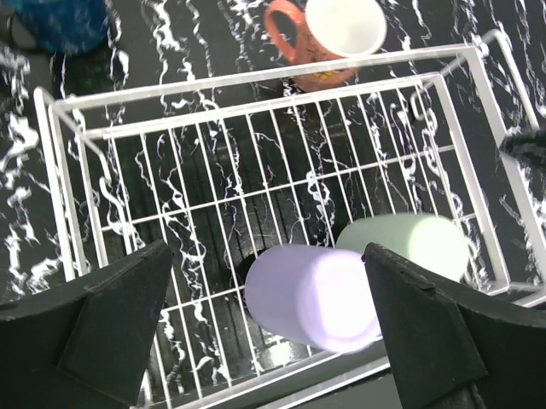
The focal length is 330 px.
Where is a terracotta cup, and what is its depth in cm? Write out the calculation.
Location: (339, 29)
Edge pixels: (269, 32), (386, 32)
Size in the image = 386 - 269 = 117 px
True size ≈ 12.6 cm
Depth = focal length * true size / size in the image = 330 * 12.6 / 117 = 35.5 cm
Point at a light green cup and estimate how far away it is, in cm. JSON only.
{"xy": [429, 240], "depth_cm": 24.0}
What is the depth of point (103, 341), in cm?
8.9
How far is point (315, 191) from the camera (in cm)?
39.1
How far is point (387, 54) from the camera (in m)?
0.31
